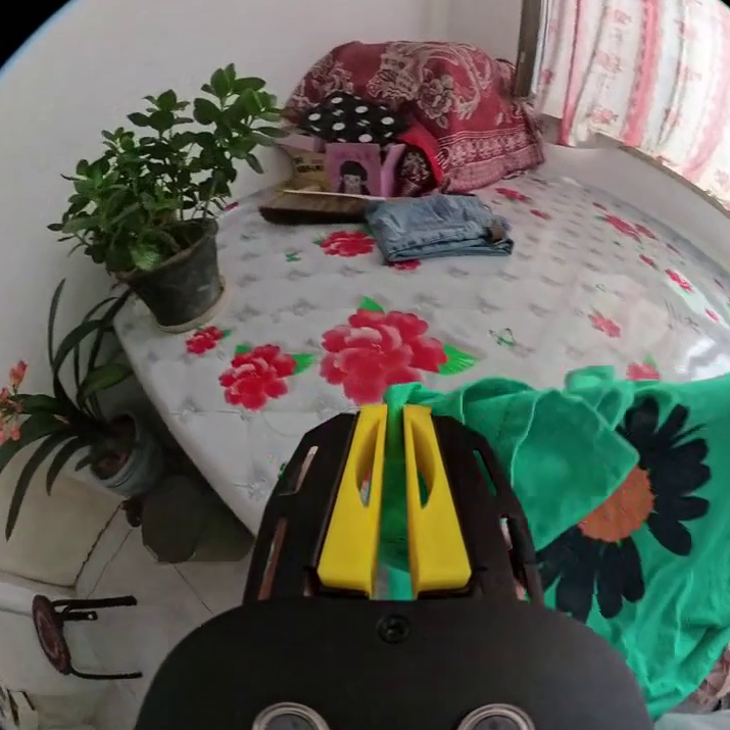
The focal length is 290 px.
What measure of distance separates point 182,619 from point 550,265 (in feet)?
6.900

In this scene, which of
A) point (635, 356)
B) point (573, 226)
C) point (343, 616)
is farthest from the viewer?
point (573, 226)

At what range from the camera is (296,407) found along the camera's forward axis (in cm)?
46.0

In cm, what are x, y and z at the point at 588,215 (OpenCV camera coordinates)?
(102.0, -75.8, 100.8)

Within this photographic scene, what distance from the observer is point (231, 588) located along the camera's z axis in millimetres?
982

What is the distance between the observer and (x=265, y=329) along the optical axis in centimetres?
58.9

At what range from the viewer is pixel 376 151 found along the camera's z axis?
797mm

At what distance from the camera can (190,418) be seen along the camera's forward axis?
463 mm

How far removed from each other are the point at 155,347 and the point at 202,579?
45.66 inches

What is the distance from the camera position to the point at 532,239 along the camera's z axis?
807mm

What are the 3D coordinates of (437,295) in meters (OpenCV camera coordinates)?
(0.156, -0.156, 0.613)

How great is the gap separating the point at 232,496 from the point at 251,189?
1194 mm

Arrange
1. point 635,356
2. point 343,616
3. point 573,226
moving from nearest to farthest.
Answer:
point 343,616
point 635,356
point 573,226

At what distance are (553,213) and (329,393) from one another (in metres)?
1.217

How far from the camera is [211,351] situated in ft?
1.846

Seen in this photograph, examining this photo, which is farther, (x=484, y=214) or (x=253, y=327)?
(x=484, y=214)

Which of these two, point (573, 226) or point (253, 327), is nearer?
point (253, 327)

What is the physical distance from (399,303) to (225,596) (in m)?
1.424

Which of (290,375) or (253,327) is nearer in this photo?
(290,375)

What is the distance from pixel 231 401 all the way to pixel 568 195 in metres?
1.771

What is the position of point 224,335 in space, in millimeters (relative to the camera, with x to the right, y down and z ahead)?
(-307, -70, 593)

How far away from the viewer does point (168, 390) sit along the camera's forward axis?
51.2 cm

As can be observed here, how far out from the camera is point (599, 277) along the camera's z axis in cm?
68.3
